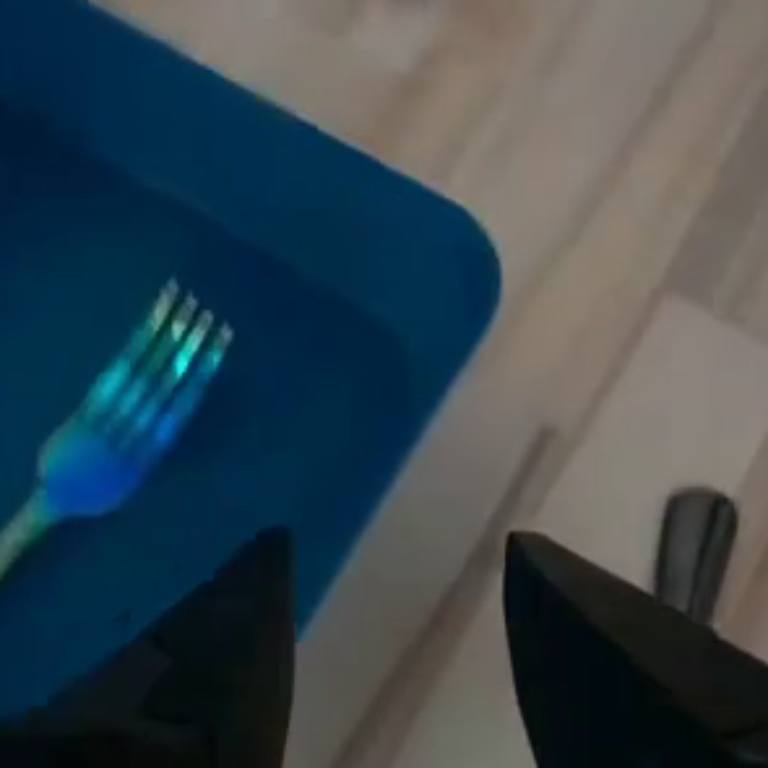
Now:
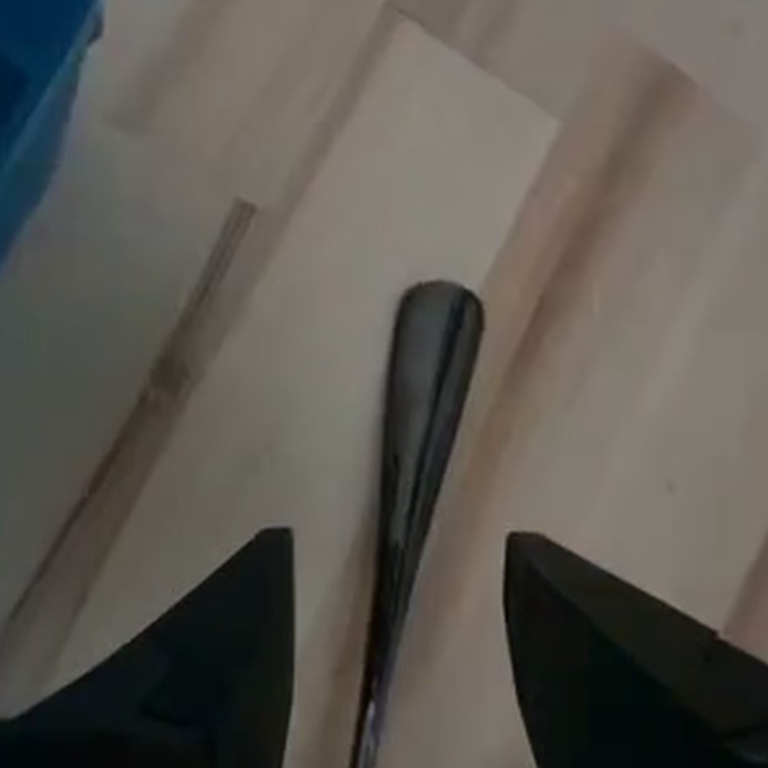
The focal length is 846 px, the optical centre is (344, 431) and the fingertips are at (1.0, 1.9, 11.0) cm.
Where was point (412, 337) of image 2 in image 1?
[677, 529]
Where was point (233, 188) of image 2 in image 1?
[539, 417]
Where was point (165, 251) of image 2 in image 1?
[485, 461]
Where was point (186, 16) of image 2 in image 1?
[509, 300]
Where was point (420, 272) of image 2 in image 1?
[684, 479]
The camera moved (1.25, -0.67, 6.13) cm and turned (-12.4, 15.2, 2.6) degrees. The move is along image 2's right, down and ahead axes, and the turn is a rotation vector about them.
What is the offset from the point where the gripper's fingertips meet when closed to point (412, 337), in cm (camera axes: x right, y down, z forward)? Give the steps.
Match in image 1: (677, 529)
Lens distortion: small, but the shift is too small to rely on once the turn is undone
Estimated depth: about 17.6 cm
Right of the camera = (x - centre x) * depth / focal length = (412 - 344) * 17.6 / 846 = 1.4 cm
Down from the camera = (y - centre y) * depth / focal length = (337 - 431) * 17.6 / 846 = -2.0 cm
From the fingertips = (right, down, depth) - fingertips = (1.4, -2.0, 17.6) - (1.0, 1.9, 11.0) = (0.4, -3.9, 6.6) cm
Between the fingers? no
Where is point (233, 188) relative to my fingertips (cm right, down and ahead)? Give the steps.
Match in image 1: (539, 417)
Lens distortion: small
With the camera's turn undone = (539, 417) rotated by (12.4, -15.2, -2.6) degrees = (308, 228)
Shift in x = 308 - 233 = 75 px
Pixels from centre = 308 - 344 = -36 px
Depth = (focal length * move right - pixels from centre * move ahead) / shift = (846 * 1.25 - (-36) * 6.13) / 75 = (1057.5 - (-220.68)) / 75 = 1278.18 / 75 = 17.0 cm
Right of the camera = (x - centre x) * depth / focal length = (233 - 344) * 17.0 / 846 = -2.2 cm
Down from the camera = (y - centre y) * depth / focal length = (188 - 431) * 17.0 / 846 = -4.9 cm
From the fingertips = (right, down, depth) - fingertips = (-2.2, -4.9, 17.0) - (1.0, 1.9, 11.0) = (-3.2, -6.8, 6.0) cm
Between the fingers? no
